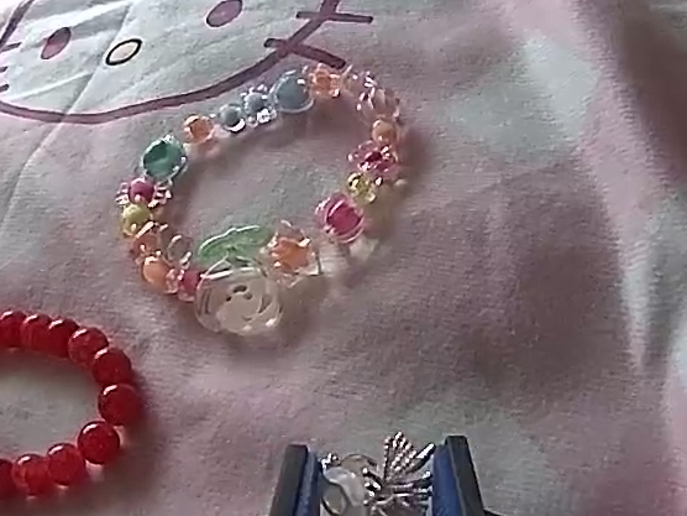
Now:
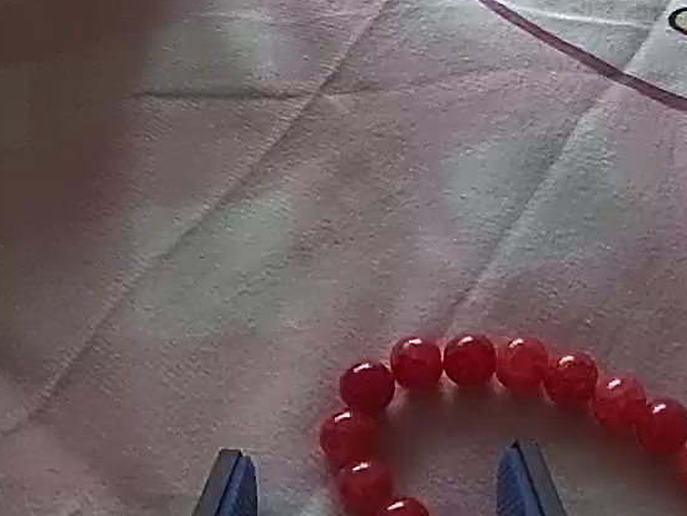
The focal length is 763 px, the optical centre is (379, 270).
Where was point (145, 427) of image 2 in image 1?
out of view
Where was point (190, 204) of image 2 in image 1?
out of view
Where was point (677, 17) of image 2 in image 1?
[111, 55]
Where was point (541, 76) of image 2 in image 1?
[12, 141]
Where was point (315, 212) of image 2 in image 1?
out of view
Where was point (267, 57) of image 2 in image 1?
out of view
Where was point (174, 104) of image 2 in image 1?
out of view
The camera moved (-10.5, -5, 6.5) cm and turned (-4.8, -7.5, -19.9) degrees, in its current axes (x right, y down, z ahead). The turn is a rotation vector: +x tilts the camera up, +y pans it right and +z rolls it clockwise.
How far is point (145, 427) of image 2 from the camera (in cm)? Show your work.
Match in image 1: out of view, so can't triangulate
Estimated depth ≈ 13.9 cm
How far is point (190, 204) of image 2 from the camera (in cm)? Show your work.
Match in image 1: out of view, so can't triangulate
Estimated depth ≈ 16.8 cm
